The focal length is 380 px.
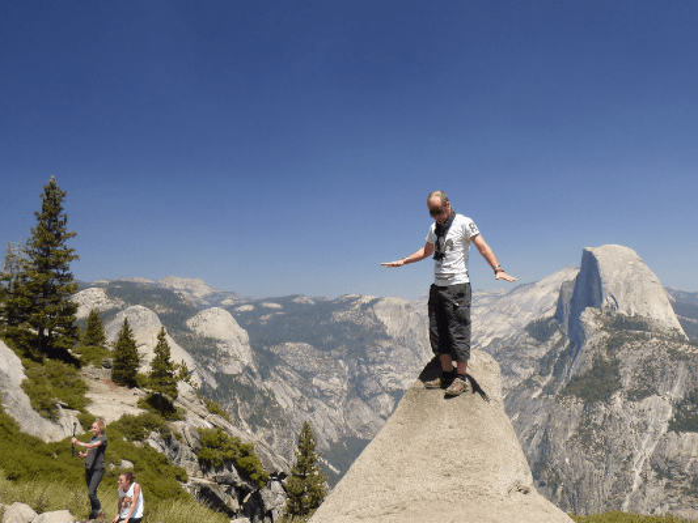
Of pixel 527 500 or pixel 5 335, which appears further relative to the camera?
pixel 5 335

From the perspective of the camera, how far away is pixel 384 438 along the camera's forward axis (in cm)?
635

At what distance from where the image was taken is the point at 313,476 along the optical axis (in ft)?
157

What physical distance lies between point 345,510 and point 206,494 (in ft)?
103

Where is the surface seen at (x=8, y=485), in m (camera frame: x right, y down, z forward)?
(-10.80, 7.15, 12.01)

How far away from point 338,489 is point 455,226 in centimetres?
467

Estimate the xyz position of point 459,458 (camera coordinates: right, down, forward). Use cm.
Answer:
(166, 295, 564)

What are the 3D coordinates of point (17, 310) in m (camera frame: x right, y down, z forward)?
(-27.44, 4.09, 31.35)

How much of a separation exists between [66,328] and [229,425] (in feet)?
79.1

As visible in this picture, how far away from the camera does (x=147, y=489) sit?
21642 mm

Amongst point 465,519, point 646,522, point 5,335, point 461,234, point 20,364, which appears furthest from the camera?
point 5,335

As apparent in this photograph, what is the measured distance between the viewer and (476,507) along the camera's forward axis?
503 centimetres

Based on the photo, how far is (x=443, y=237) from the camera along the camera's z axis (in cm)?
632

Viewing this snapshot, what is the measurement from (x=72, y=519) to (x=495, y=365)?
35.3ft

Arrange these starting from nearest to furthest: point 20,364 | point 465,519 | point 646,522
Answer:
1. point 465,519
2. point 646,522
3. point 20,364

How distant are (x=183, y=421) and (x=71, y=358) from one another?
12863 millimetres

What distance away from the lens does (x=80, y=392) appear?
99.0 ft

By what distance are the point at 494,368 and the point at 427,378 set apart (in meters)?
1.73

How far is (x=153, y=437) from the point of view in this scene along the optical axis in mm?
30346

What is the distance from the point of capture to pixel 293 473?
1837 inches

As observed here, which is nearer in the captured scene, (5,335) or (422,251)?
(422,251)

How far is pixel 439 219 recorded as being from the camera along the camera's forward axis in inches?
253

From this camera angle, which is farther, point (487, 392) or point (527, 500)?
point (487, 392)
